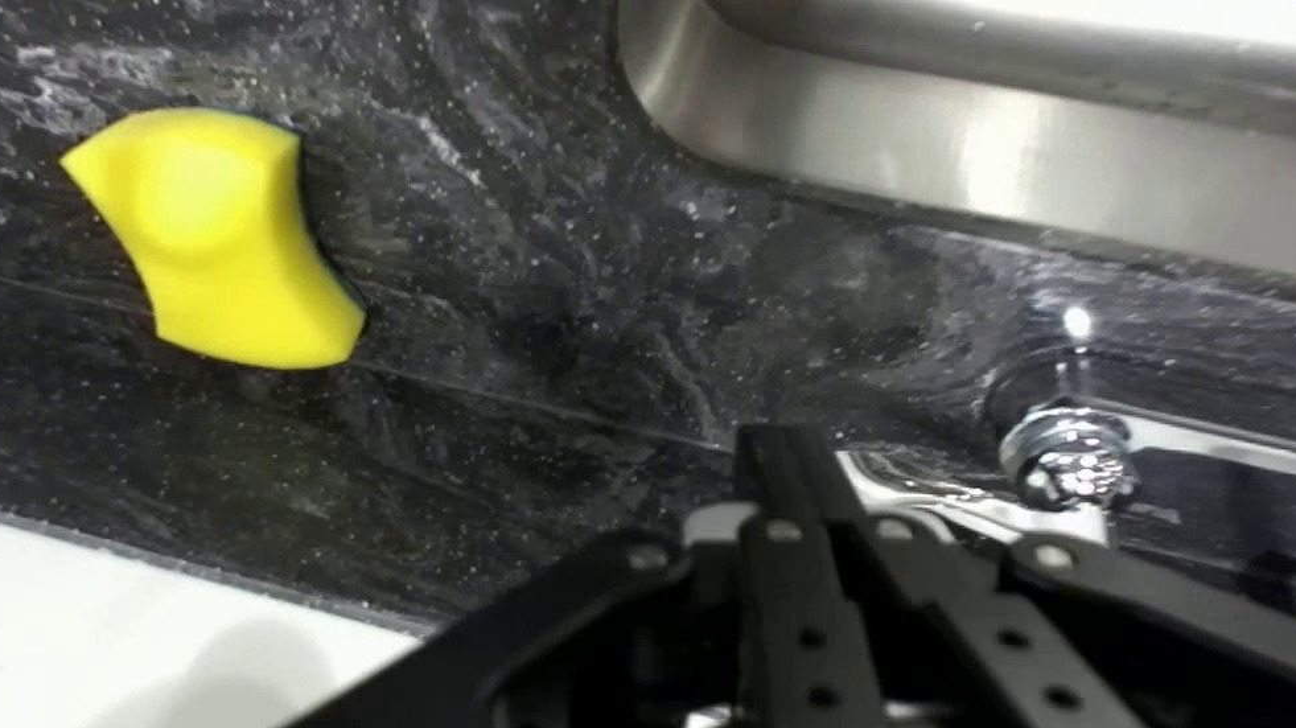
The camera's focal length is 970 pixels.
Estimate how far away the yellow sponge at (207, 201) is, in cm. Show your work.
Physical span ~ 10.0 cm
Endpoints: (156, 109), (302, 369)
Span in pixels = sqrt((302 - 156)**2 + (369 - 109)**2) = 298 px
Distance = focal length * physical span / span in pixels = 970 * 10.0 / 298 = 32.6 cm
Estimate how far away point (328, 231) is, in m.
0.348
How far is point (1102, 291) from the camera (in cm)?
28.6
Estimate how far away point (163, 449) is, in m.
0.364
